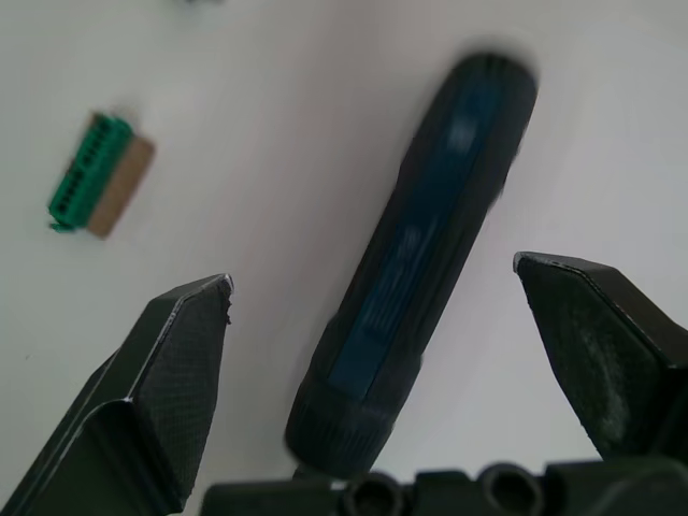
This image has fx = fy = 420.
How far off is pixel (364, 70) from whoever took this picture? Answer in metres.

0.176 m.

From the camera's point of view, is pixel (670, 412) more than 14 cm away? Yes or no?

No.

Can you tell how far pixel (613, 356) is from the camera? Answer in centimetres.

6.8 cm.

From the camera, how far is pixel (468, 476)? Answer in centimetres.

5.5 cm.

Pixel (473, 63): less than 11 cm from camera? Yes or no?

No.

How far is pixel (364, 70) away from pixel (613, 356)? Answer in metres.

0.147 m.

